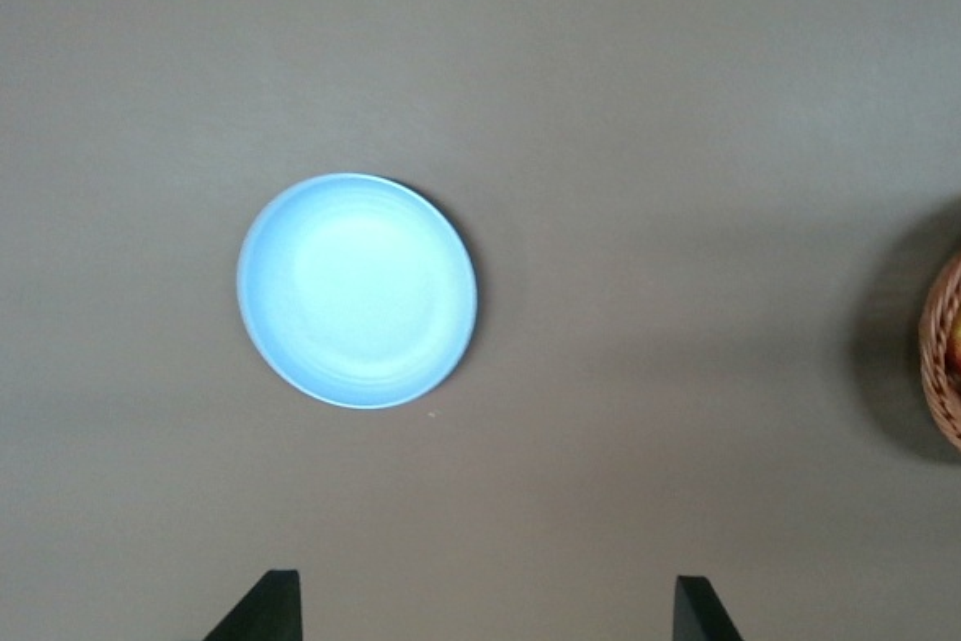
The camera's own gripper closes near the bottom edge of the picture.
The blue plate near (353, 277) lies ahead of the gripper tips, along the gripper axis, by 0.39 metres.
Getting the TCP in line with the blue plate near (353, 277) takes 0.14 metres to the left and 0.11 metres up.
